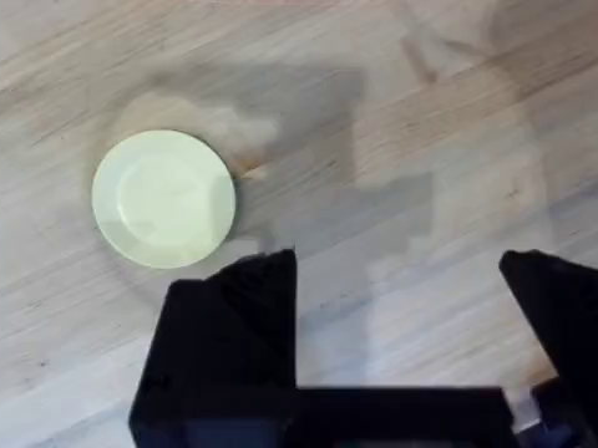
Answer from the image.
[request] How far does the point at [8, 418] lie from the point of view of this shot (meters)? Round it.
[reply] 0.40 meters
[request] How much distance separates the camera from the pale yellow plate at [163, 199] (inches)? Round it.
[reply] 15 inches
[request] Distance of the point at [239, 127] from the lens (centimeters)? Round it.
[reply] 38 centimeters
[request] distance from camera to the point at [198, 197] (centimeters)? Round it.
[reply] 38 centimeters
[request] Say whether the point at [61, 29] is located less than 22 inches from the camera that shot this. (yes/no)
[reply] yes
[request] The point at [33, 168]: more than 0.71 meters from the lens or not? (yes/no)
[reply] no
